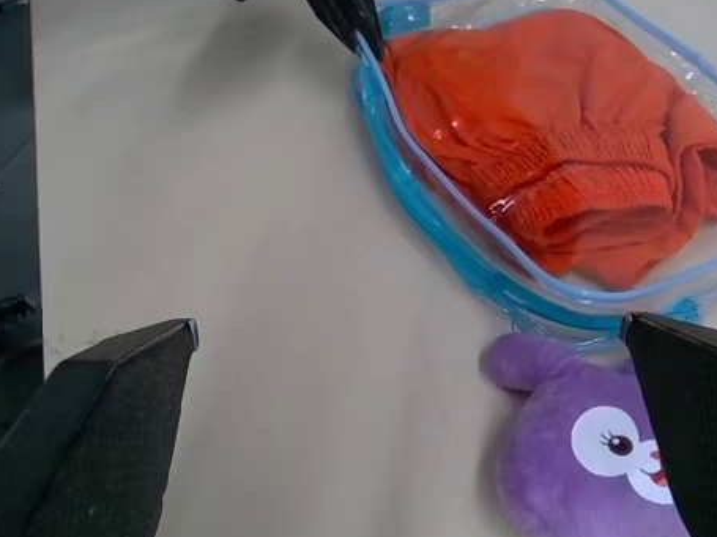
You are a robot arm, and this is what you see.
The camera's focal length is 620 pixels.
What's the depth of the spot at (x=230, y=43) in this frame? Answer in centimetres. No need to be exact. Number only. 41
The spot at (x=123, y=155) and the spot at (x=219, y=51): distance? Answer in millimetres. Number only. 103
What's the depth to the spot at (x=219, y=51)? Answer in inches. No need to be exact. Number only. 16
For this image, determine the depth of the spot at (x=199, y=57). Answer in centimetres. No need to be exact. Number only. 40
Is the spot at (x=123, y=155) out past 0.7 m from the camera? no
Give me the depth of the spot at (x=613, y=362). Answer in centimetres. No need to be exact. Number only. 27
